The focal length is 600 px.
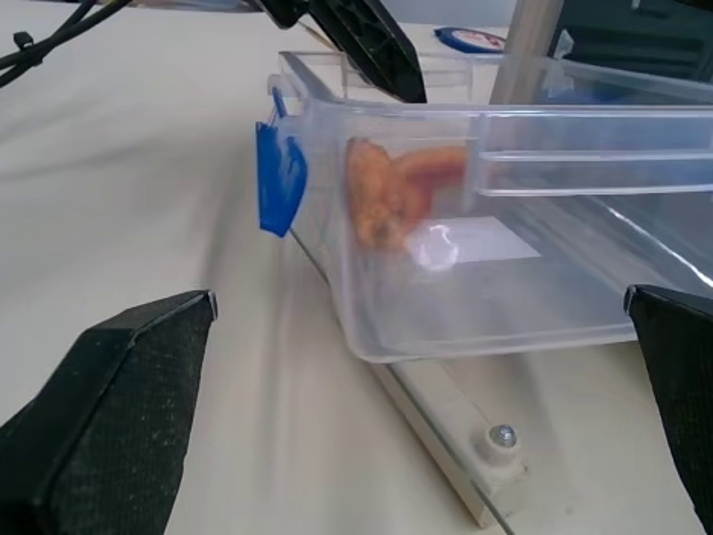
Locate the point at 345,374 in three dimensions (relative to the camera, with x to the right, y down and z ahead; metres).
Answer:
(-0.004, 0.043, 0.244)

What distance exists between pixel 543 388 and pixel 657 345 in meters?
0.17

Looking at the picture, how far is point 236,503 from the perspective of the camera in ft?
0.64

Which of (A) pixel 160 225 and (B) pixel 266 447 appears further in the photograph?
(A) pixel 160 225

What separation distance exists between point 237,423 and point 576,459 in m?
0.12

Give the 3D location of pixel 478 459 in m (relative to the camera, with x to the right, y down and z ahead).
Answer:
(0.042, 0.067, 0.207)

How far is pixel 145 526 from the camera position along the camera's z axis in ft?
0.24

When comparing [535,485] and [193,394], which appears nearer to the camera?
[193,394]

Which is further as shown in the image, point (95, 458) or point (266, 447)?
point (266, 447)

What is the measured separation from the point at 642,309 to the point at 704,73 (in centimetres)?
31.1

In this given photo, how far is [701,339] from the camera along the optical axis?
0.249 ft

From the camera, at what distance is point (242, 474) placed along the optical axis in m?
0.20

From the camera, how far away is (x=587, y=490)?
206 mm

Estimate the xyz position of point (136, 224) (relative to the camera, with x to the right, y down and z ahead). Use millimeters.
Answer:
(-115, -23, 322)

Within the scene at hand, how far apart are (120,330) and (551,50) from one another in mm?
315

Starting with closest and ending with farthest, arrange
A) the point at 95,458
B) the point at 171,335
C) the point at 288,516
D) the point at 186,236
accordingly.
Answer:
1. the point at 95,458
2. the point at 171,335
3. the point at 288,516
4. the point at 186,236

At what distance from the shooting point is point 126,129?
0.41 metres

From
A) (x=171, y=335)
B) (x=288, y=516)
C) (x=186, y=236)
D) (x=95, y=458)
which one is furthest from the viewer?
(x=186, y=236)

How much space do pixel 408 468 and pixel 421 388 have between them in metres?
0.03

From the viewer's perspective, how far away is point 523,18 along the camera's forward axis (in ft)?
1.05

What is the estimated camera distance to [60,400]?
66 millimetres

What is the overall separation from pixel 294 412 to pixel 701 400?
17.0 cm

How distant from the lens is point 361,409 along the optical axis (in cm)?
22.9
